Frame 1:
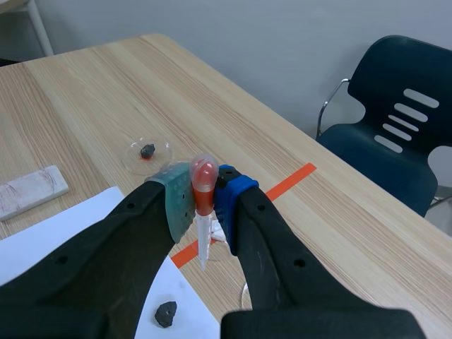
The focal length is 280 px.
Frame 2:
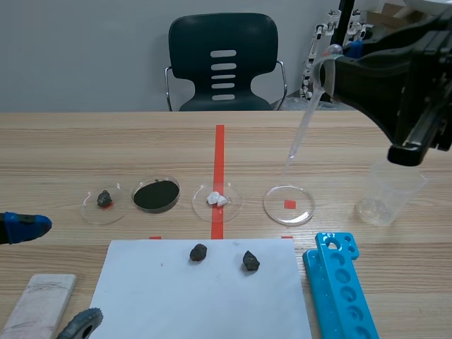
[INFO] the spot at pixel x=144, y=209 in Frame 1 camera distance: 3.4 in
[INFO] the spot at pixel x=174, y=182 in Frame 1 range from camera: 4.0 in
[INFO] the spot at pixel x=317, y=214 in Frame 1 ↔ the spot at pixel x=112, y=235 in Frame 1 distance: 17.6 in
